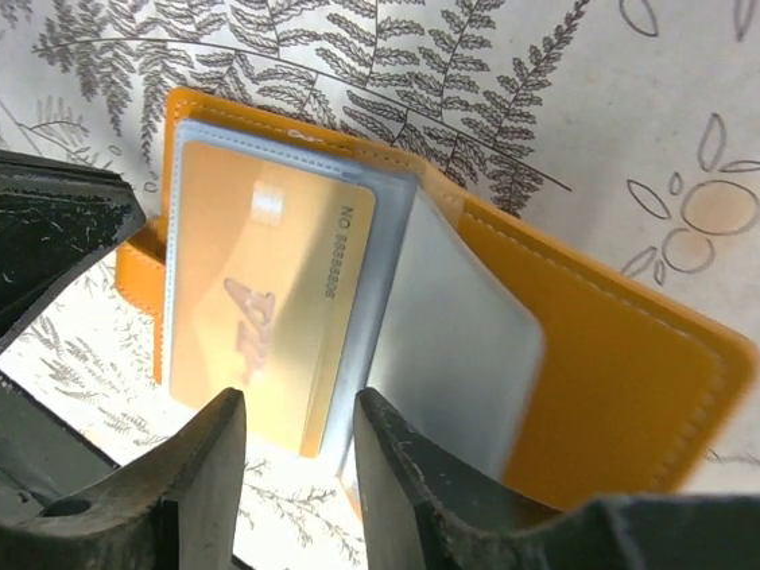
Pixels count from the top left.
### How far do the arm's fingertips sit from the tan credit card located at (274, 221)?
4.6 cm

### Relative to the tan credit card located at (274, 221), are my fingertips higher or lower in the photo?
lower

